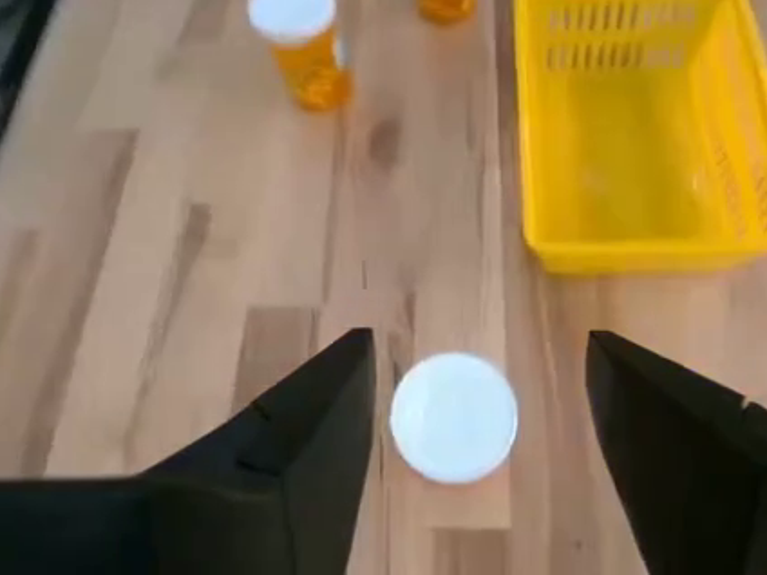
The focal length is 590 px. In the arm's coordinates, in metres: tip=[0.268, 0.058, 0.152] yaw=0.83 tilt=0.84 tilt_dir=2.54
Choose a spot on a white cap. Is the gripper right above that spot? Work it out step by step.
White cap: pixel (453, 402)
Where the gripper would land: (510, 440)
Gap right in the image: about -0.020 m
Gap up in the image: about 0.013 m
Image right, in the arm's axes = (cos(yaw), sin(yaw)) = (cos(0.83), sin(0.83)) = (0.675, 0.738)
Image up, in the arm's axes = (-sin(yaw), cos(yaw)) = (-0.738, 0.675)
Move = gap right * image right + gap up * image up = -0.020 * (0.675, 0.738) + 0.013 * (-0.738, 0.675) = (-0.023, -0.006) m
Goal = tip + move = (0.268, 0.058) + (-0.023, -0.006) = (0.245, 0.052) m
Distance to move = sqrt((-0.023)^2 + (-0.006)^2) = 0.024 m
Lined up (within 0.02 m)? 0.024 >= 0.02, so no
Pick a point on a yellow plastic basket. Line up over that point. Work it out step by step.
Yellow plastic basket: pixel (662, 183)
Where the gripper would land: (510, 440)
Gap right in the image: about 0.084 m
Gap up in the image: about 0.138 m
Image right, in the arm's axes = (cos(yaw), sin(yaw)) = (cos(0.83), sin(0.83)) = (0.675, 0.738)
Image up, in the arm's axes = (-sin(yaw), cos(yaw)) = (-0.738, 0.675)
Move = gap right * image right + gap up * image up = 0.084 * (0.675, 0.738) + 0.138 * (-0.738, 0.675) = (-0.045, 0.155) m
Goal = tip + move = (0.268, 0.058) + (-0.045, 0.155) = (0.223, 0.213) m
Distance to move = sqrt((-0.045)^2 + 0.155^2) = 0.161 m
Lined up before the move (within 0.02 m)? 0.161 >= 0.02, so no
